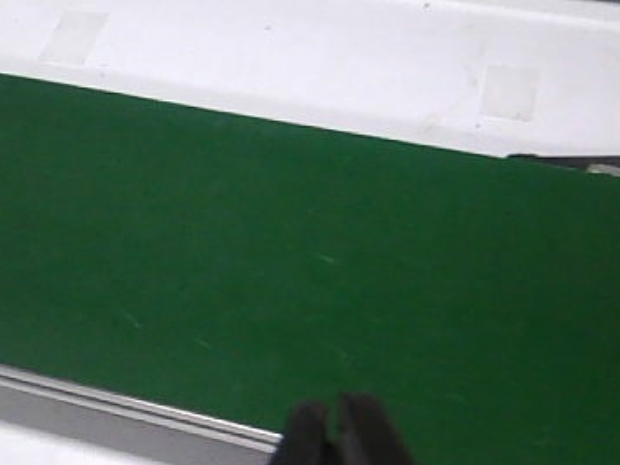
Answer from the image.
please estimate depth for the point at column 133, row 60 The depth is 53.8cm.
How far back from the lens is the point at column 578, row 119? Roughly 47.6cm from the viewpoint.
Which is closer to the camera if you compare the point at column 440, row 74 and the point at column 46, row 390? The point at column 46, row 390 is nearer.
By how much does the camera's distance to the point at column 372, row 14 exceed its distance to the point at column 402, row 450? The gap is 44.3cm.
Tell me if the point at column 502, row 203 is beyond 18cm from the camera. yes
